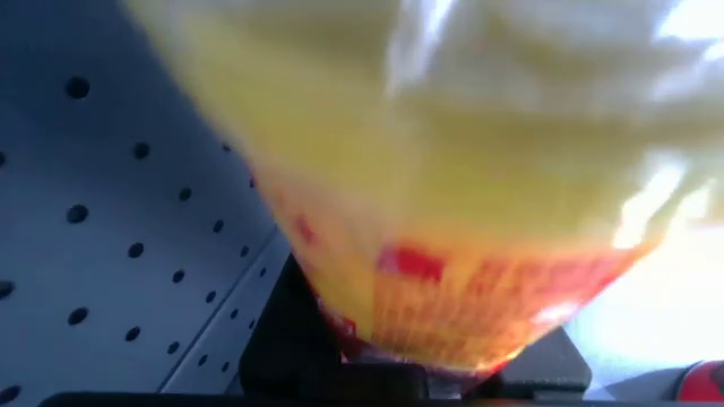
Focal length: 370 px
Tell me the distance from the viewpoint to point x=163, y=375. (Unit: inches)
about 6.3 inches

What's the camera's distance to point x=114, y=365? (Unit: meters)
about 0.135 meters

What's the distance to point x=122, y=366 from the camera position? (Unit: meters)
about 0.138 meters

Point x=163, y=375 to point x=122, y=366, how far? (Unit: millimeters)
about 24 millimeters

